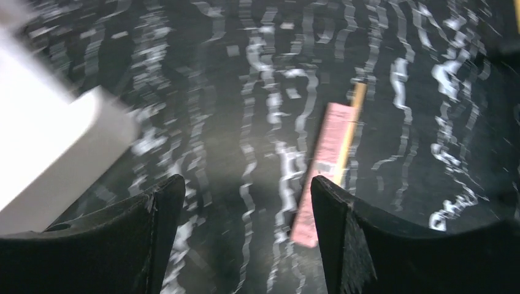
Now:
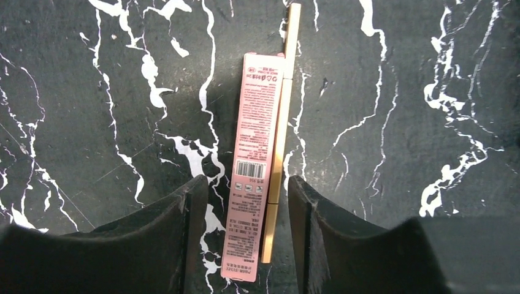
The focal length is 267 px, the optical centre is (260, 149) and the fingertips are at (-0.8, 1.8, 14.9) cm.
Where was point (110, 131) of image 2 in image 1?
[245, 129]
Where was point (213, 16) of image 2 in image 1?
[318, 81]
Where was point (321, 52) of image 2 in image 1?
[372, 112]
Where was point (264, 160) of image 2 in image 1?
[335, 163]
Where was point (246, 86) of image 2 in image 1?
[328, 120]
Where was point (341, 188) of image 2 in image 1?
[376, 200]
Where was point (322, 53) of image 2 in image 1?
[373, 113]
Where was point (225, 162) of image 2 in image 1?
[307, 164]
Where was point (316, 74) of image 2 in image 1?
[369, 124]
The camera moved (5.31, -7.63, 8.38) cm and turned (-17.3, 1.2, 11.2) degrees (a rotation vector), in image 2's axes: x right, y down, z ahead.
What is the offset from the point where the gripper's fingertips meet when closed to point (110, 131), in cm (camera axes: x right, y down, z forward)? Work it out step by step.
In image 1: (245, 129)
Lens distortion: small
Corrected for the turn = (245, 129) rotated by (17.3, -1.2, -11.2) degrees = (226, 48)
Parallax in x = 226 - 110 = 116 px
Pixels from centre = 226 - 260 = -34 px
Depth = (focal length * move right - pixels from centre * move ahead) / parallax = (267 * 5.31 - (-34) * 8.38) / 116 = (1417.77 - (-284.92)) / 116 = 1702.69 / 116 = 14.7 cm
Right of the camera = (x - centre x) * depth / focal length = (110 - 260) * 14.7 / 267 = -8.3 cm
Down from the camera = (y - centre y) * depth / focal length = (131 - 149) * 14.7 / 267 = -1.0 cm
From the fingertips = (right, down, depth) - fingertips = (-8.3, -1.0, 14.7) - (-0.8, 1.8, 14.9) = (-7.5, -2.8, -0.2) cm
Between the fingers? no
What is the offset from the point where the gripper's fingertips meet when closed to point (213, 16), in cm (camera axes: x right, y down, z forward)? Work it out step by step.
In image 1: (318, 81)
Lens distortion: small
Corrected for the turn = (318, 81) rotated by (17.3, -1.2, -11.2) degrees = (295, -26)
Parallax in x = 295 - 213 = 82 px
Pixels from centre = 295 - 260 = 35 px
Depth = (focal length * move right - pixels from centre * move ahead) / parallax = (267 * 5.31 - 35 * 8.38) / 82 = (1417.77 - 293.3) / 82 = 1124.47 / 82 = 13.7 cm
Right of the camera = (x - centre x) * depth / focal length = (213 - 260) * 13.7 / 267 = -2.4 cm
Down from the camera = (y - centre y) * depth / focal length = (16 - 149) * 13.7 / 267 = -6.8 cm
From the fingertips = (right, down, depth) - fingertips = (-2.4, -6.8, 13.7) - (-0.8, 1.8, 14.9) = (-1.6, -8.6, -1.2) cm
Between the fingers? no
